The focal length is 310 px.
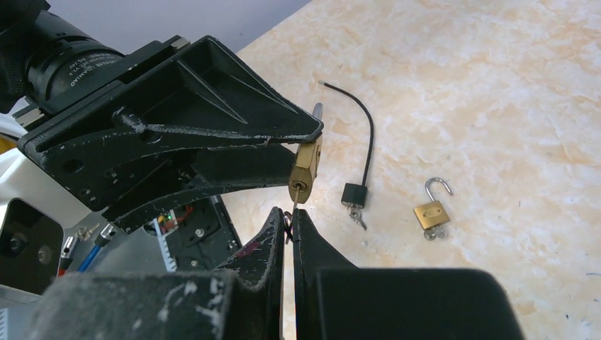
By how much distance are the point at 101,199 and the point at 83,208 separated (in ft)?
0.076

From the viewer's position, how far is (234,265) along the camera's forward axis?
8.0cm

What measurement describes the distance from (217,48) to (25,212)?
12.5 centimetres

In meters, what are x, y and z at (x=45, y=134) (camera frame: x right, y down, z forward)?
(-0.105, -0.016, 0.124)

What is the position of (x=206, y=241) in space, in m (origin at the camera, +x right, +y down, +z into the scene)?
(-0.157, 0.116, 0.512)

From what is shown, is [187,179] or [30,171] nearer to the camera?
[30,171]

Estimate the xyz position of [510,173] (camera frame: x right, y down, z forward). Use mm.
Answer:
(285, 2, 412)

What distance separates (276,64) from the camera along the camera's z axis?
0.638 meters

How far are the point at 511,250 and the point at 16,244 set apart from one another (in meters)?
0.463

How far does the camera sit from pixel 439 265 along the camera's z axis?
1.293ft

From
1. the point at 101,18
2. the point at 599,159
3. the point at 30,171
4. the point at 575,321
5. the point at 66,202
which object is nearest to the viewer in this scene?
the point at 30,171

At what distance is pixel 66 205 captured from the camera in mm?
168

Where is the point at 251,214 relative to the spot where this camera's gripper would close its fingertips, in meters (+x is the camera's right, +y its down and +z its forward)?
(-0.077, 0.050, 0.362)

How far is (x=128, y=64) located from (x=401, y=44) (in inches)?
20.38

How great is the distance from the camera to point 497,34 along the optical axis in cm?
50.5

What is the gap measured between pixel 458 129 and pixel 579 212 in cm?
17.7

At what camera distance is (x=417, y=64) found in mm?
529

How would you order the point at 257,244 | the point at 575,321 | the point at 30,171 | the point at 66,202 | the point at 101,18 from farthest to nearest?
the point at 101,18 → the point at 575,321 → the point at 66,202 → the point at 30,171 → the point at 257,244

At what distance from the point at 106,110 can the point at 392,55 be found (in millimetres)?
522

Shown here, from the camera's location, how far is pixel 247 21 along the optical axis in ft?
2.312

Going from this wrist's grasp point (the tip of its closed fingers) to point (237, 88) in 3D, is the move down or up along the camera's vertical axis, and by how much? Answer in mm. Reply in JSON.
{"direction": "up", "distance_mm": 66}

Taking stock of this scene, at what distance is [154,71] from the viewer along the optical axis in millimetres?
146

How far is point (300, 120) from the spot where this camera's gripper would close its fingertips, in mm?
47

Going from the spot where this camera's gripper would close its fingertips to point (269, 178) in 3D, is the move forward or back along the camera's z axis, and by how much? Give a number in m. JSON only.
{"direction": "forward", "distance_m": 0.035}

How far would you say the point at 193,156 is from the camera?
19.1cm

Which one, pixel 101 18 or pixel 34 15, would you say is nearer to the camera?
pixel 34 15

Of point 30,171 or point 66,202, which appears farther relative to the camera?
point 66,202
